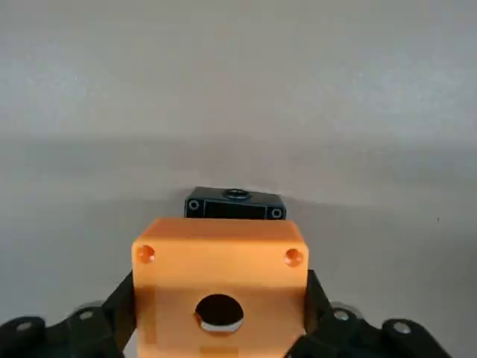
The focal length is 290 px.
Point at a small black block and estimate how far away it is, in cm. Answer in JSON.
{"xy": [235, 203], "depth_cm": 19.7}
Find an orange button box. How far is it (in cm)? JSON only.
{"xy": [220, 280], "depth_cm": 12.8}
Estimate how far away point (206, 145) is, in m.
0.223
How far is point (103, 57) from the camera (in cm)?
21.1
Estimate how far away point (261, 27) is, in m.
0.205
